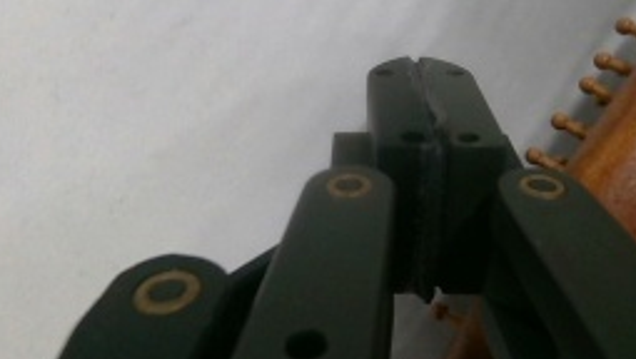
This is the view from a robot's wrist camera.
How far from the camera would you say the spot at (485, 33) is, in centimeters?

11.5 centimetres.

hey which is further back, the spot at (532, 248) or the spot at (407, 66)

The spot at (407, 66).

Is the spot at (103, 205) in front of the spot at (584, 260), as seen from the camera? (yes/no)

No.

